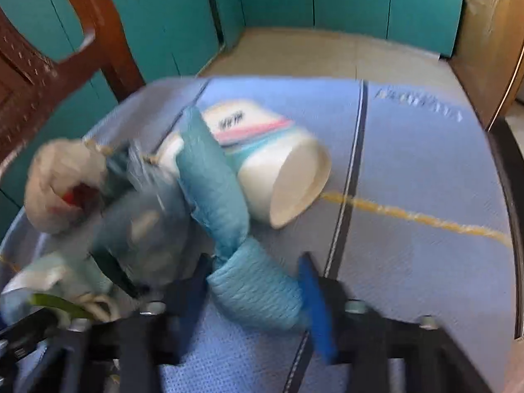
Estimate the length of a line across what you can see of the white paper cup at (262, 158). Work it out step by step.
Actual size ≈ 3.9 cm
Opposite edges: (236, 172), (311, 134)
Size in pixels = √((311 - 236)² + (172 - 134)²) = 84 px
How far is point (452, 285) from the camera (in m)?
0.101
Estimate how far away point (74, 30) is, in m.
0.398
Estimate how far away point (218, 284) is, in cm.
9.4
